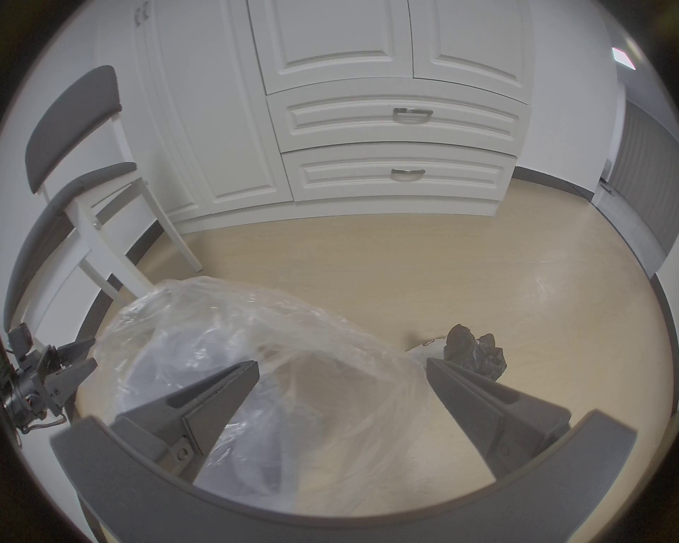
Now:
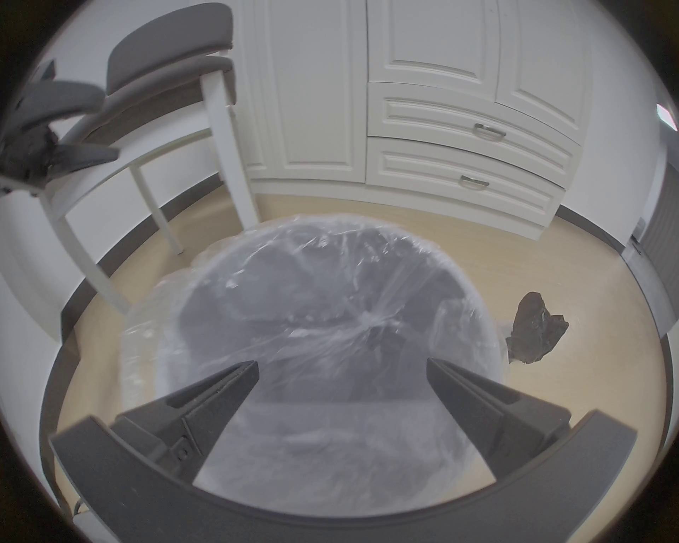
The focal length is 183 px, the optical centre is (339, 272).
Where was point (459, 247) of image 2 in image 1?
[401, 251]
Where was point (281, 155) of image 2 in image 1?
[207, 191]
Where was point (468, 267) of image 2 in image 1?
[410, 273]
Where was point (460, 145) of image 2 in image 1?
[381, 137]
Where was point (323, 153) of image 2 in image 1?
[244, 180]
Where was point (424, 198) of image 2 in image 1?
[359, 201]
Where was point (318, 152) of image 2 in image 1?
[239, 180]
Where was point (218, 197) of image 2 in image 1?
[164, 242]
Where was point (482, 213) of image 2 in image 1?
[425, 203]
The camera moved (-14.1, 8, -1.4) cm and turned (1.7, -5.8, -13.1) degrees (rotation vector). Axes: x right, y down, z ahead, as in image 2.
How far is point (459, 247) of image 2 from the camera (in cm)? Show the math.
In image 1: (401, 251)
Lens distortion: too large to triangulate
Depth by eye: about 52.1 cm
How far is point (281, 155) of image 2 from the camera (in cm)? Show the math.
In image 1: (207, 191)
Lens distortion: too large to triangulate
Depth by eye: about 67.6 cm
